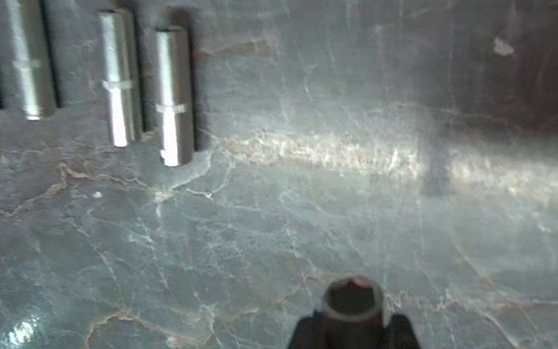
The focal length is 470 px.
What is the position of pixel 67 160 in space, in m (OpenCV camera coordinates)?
(-0.087, -0.008, 0.216)

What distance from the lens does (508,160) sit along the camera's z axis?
0.440ft

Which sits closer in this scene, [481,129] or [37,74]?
[481,129]

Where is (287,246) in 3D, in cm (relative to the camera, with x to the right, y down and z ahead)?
(0.5, 2.3, 18.3)

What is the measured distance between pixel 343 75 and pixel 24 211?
17.0 centimetres

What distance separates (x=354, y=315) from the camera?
8.6 cm

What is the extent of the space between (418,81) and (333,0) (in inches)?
1.38

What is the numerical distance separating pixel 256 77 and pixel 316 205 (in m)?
0.047

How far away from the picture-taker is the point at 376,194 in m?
0.158

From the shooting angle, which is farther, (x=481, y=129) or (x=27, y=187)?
(x=27, y=187)

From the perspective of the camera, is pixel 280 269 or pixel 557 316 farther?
pixel 280 269

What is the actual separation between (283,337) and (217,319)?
0.098ft

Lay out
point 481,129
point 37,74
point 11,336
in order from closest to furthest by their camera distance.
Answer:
point 481,129, point 37,74, point 11,336

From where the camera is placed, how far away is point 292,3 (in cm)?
14.4

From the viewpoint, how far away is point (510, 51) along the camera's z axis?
12.1 centimetres

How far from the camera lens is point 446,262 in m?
0.157

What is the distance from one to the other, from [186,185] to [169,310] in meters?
0.059

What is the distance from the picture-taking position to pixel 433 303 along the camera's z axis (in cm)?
16.6

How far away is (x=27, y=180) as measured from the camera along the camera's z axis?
9.11 inches

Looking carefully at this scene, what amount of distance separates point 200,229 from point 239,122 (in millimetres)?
49

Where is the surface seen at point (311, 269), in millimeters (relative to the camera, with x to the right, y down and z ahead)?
(14, 31, 183)

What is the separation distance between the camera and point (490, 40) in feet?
0.402

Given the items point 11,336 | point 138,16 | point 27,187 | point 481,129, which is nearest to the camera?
point 481,129
